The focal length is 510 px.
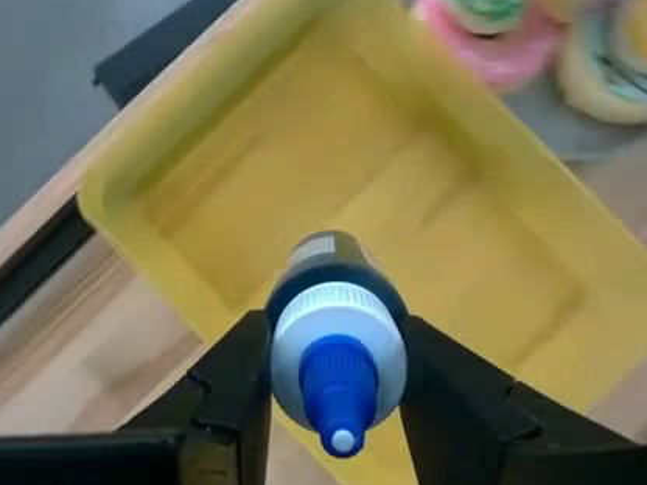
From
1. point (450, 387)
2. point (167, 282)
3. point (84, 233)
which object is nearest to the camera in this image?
point (450, 387)

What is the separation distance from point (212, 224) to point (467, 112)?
0.16 meters

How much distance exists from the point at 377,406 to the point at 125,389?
25.7 cm

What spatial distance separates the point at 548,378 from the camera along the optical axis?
0.31 meters

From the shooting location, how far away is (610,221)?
0.25m

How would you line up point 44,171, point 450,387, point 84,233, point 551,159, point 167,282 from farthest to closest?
point 44,171, point 84,233, point 167,282, point 551,159, point 450,387

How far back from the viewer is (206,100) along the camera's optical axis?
28.0 centimetres

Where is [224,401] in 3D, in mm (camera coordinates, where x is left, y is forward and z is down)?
(13, 66, 21)

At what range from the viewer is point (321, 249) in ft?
0.39

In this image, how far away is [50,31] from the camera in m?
1.15

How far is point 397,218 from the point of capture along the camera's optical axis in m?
0.31

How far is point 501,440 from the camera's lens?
0.06 meters

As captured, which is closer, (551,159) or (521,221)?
(551,159)

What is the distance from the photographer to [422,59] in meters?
0.27

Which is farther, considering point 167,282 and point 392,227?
point 392,227

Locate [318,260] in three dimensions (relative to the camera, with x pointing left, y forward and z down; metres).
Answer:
(0.001, 0.107, 0.004)

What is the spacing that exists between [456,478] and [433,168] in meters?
0.26

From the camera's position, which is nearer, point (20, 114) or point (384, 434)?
point (384, 434)

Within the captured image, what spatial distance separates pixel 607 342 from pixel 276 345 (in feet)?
0.81

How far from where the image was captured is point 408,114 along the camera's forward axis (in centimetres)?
31.4

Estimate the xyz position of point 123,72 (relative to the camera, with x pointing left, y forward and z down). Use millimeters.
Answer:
(266, 661, -226)

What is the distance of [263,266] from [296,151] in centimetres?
7.4

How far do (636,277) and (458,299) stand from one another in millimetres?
93
